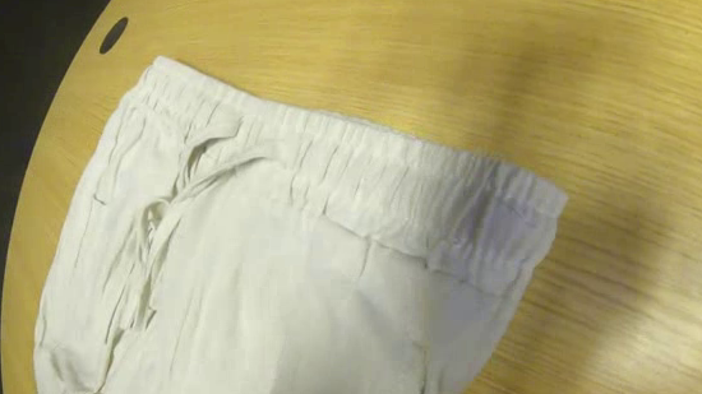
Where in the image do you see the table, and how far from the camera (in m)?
(504, 45), 0.153 m

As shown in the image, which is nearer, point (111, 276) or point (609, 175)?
point (609, 175)

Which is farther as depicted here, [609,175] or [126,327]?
[126,327]

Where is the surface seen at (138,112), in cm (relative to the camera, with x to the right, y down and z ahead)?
(-15.2, -7.4, 26.4)

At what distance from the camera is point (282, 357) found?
15.2 cm

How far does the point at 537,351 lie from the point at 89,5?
0.698 meters

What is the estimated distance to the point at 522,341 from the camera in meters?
0.118

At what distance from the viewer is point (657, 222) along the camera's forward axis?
0.106m

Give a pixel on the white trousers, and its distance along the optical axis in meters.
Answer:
(249,300), 0.168 meters

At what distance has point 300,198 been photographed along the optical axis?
170mm

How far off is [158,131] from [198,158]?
0.057 m

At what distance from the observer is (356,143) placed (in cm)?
16.6

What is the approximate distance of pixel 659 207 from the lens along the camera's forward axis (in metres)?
0.107

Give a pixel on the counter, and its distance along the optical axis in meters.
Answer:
[555,19], 0.144 meters

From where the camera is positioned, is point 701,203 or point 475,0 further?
point 475,0

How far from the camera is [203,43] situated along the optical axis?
0.270 metres

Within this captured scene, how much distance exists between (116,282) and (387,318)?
0.190 meters

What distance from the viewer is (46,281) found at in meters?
0.299

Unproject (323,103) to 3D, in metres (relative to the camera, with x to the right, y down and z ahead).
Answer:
(-0.013, -0.051, 0.191)
